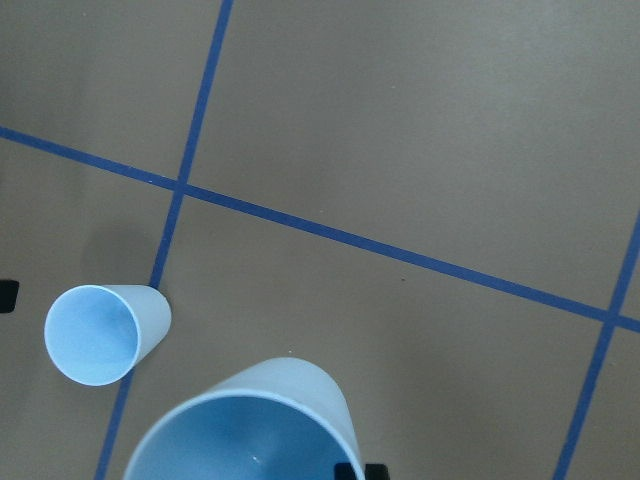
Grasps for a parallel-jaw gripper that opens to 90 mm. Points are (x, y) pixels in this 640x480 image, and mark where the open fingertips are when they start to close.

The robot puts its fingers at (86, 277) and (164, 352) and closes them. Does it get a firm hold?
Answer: Yes

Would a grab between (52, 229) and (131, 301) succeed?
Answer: No

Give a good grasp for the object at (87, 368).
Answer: [[91, 276], [131, 379]]

